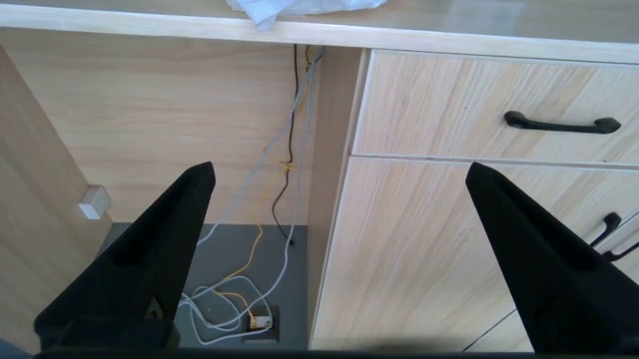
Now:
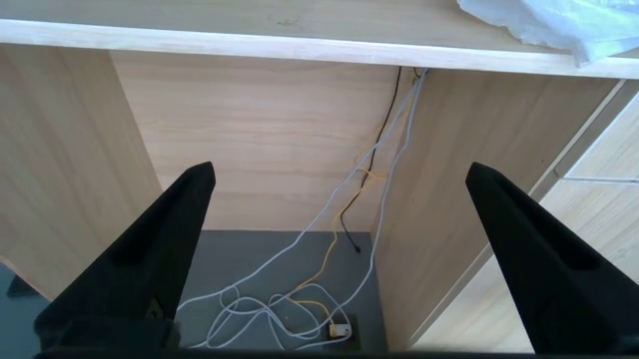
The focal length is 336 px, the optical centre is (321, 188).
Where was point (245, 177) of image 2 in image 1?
[167, 168]
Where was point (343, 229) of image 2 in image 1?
[275, 223]
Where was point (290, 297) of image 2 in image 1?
[214, 289]
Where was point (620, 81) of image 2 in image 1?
[364, 53]
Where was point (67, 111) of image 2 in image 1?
out of view
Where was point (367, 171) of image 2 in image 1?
[286, 162]
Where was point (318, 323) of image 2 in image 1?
[238, 315]
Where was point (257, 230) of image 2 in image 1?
hidden
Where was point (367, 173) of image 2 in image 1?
[285, 164]
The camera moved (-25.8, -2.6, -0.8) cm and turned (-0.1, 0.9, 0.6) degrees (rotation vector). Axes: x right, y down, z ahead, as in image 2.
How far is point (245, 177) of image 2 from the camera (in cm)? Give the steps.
Match in image 1: (167, 168)
Lens distortion: small
Without the rotation = (167, 168) rotated by (0.1, -0.9, -0.6) degrees = (160, 169)
Shift in x = 160 - 245 = -85 px
Pixels from centre = 160 - 321 = -161 px
Depth = (focal length × move right - pixels from centre × move ahead) / shift = (336 × (-25.8) - (-161) × (-0.8)) / (-85) = (-8668.8 - 128.8) / (-85) = -8797.6 / (-85) = 103.5 cm
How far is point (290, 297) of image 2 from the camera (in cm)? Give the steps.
Match in image 1: (214, 289)
Lens distortion: small
Without the rotation = (214, 289) rotated by (0.1, -0.9, -0.6) degrees = (209, 290)
Shift in x = 209 - 290 = -81 px
Pixels from centre = 209 - 321 = -112 px
Depth = (focal length × move right - pixels from centre × move ahead) / shift = (336 × (-25.8) - (-112) × (-0.8)) / (-81) = (-8668.8 - 89.6) / (-81) = -8758.4 / (-81) = 108.1 cm
